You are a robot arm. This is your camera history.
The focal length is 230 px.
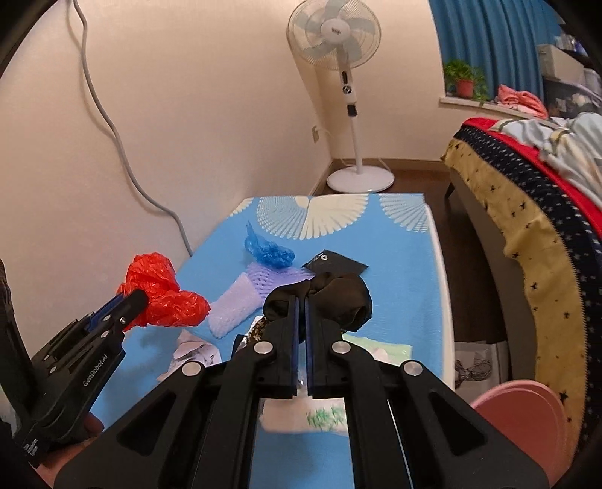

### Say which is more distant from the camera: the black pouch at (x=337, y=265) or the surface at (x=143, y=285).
black pouch at (x=337, y=265)

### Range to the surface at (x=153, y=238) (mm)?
360

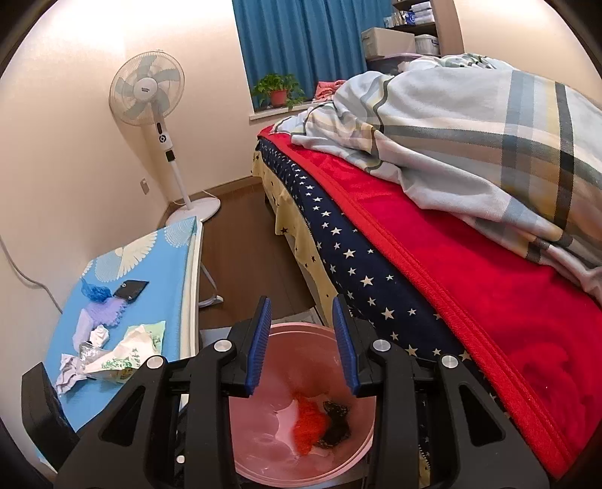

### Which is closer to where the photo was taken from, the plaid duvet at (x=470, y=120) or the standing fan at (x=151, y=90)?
plaid duvet

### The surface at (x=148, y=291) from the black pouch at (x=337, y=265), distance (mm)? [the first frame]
269

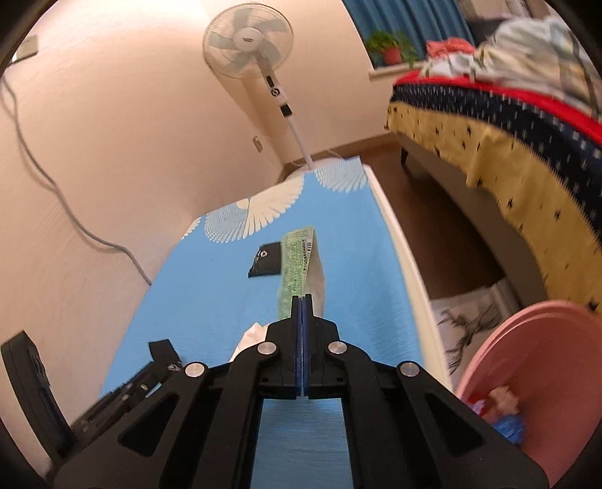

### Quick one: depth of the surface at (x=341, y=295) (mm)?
233

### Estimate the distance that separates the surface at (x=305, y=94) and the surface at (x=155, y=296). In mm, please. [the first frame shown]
1184

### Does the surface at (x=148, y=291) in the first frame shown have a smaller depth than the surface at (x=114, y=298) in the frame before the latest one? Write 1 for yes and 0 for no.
1

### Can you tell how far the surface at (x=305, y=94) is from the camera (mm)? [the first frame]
1002

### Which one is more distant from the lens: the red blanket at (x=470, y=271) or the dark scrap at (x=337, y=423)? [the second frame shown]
dark scrap

